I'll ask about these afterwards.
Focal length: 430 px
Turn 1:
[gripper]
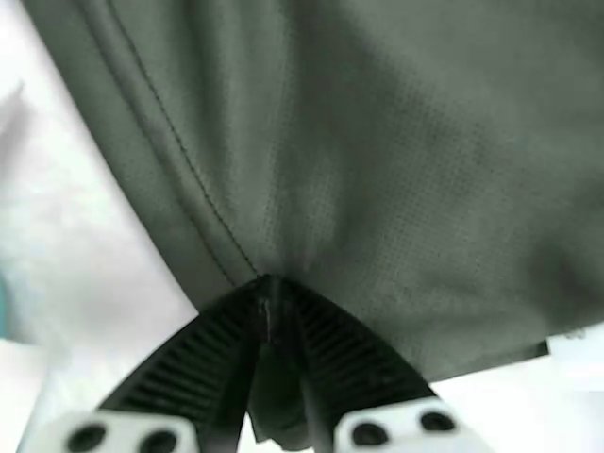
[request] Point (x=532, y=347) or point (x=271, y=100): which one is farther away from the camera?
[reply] Point (x=532, y=347).
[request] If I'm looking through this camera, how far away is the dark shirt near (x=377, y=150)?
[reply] Approx. 11.1 cm.
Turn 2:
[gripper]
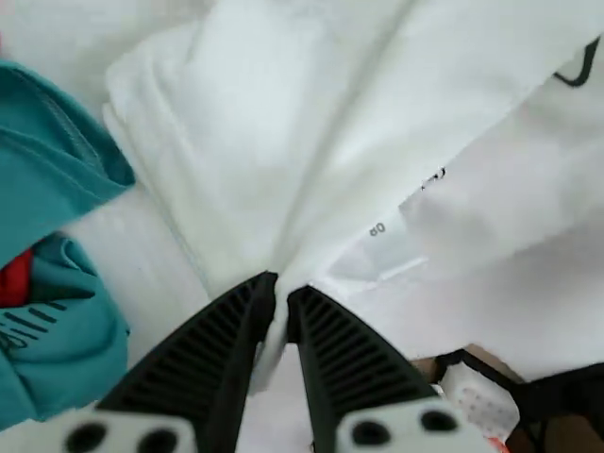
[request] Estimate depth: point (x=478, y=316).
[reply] Approx. 23.9 cm.
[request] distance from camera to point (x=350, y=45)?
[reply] Approx. 15.8 cm.
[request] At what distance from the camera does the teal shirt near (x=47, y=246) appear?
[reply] Approx. 19.6 cm.
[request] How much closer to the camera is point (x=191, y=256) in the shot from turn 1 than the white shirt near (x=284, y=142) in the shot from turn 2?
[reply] 4.7 cm.
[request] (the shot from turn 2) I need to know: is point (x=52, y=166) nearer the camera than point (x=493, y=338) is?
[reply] Yes.
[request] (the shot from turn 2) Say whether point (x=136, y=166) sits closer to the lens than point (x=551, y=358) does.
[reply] Yes.
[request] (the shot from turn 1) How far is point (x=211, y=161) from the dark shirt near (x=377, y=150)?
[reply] Approx. 4.3 cm.
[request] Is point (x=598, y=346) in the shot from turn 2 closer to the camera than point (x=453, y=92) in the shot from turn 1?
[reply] No.
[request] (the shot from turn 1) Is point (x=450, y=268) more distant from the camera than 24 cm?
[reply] No.
